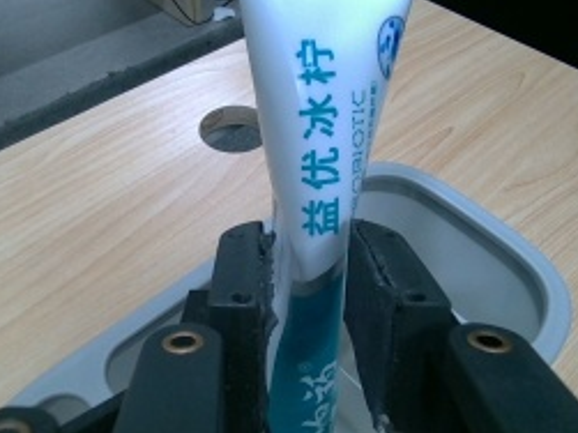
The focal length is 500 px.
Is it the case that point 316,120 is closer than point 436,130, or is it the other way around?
point 316,120

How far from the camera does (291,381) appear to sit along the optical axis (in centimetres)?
9.7

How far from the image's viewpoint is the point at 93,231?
279 millimetres

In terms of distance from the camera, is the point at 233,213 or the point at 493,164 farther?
the point at 493,164

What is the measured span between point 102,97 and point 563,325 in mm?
1329

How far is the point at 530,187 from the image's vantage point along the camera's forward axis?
32.1 centimetres

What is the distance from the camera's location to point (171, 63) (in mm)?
1440

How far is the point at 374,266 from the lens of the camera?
0.087 metres

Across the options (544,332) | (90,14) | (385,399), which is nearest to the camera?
(385,399)

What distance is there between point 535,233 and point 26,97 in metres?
1.325

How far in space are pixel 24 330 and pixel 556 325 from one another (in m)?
0.228

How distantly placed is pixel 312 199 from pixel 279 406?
0.145 feet

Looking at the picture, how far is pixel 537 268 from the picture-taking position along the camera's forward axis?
0.462 ft

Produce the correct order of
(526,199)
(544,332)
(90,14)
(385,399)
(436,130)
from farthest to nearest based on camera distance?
(90,14)
(436,130)
(526,199)
(544,332)
(385,399)

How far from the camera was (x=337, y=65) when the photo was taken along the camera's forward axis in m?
0.079

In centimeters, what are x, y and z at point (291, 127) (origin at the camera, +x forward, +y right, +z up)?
(8.1, 0.0, 1.4)

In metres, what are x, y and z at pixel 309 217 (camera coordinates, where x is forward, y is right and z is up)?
(0.086, 0.003, 0.000)

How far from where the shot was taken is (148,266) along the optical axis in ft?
0.873

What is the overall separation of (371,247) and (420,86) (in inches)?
12.62

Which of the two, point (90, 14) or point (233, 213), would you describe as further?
point (90, 14)

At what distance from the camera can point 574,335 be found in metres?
0.254

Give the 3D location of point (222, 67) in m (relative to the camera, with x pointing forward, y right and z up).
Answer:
(0.388, -0.052, 0.114)

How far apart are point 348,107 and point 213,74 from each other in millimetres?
321
